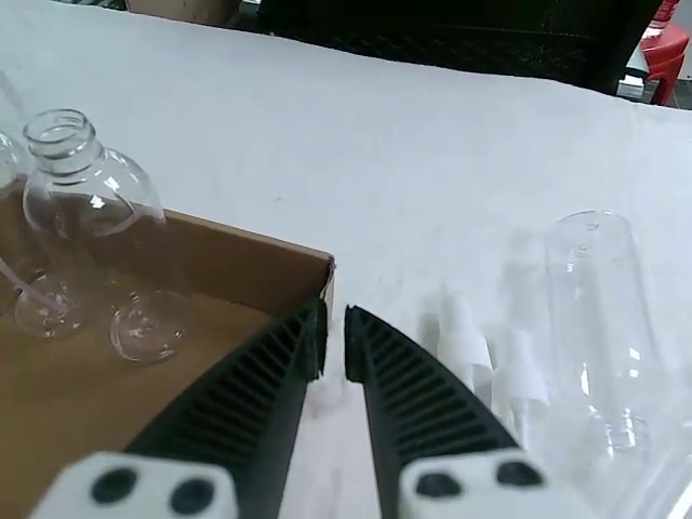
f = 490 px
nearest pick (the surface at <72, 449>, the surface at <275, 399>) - The surface at <275, 399>.
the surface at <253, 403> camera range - 3.9 inches.
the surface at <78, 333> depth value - 9.1 inches.
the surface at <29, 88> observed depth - 14.5 inches.
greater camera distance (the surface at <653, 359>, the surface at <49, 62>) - The surface at <49, 62>.
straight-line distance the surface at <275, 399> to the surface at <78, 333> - 6.7 inches.
